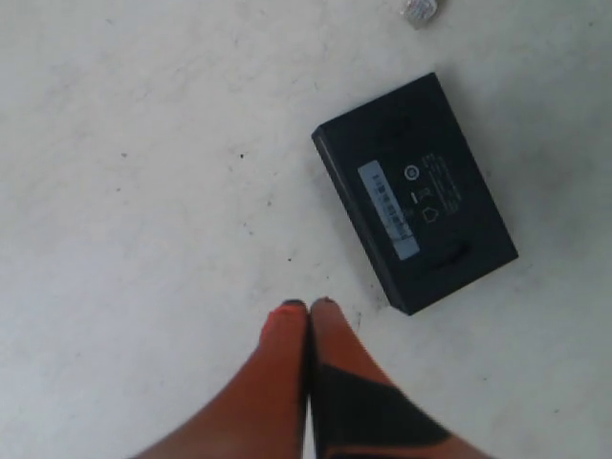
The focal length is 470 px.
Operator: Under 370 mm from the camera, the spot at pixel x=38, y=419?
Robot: Yes.
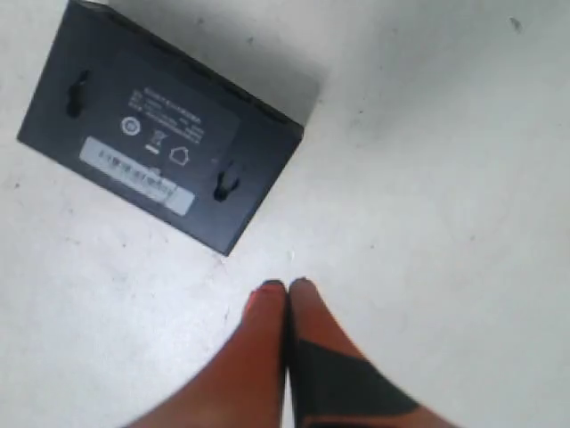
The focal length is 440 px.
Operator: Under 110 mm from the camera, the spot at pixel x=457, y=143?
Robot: No.
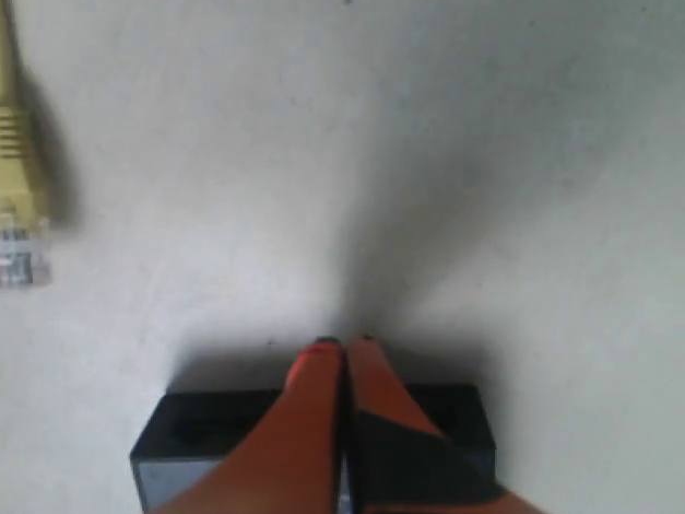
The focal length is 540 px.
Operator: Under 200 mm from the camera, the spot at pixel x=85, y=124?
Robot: Yes.
